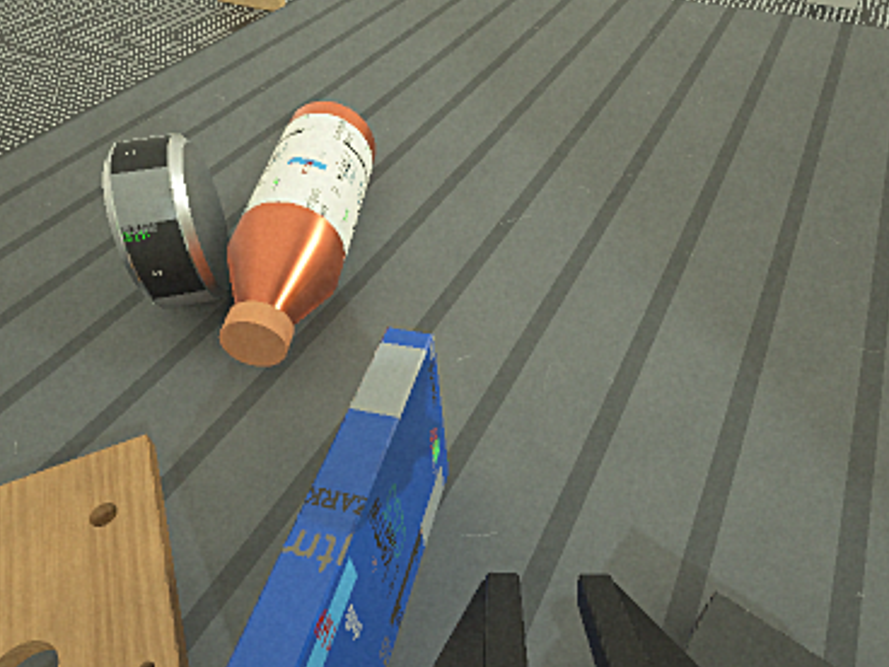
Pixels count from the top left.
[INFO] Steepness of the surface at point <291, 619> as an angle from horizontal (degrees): 0
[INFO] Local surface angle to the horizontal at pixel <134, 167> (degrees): 17
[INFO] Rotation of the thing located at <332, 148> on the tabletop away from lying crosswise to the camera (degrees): 85
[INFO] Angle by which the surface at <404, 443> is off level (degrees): 90
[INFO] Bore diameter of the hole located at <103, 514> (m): 0.011
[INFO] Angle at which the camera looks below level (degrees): 46
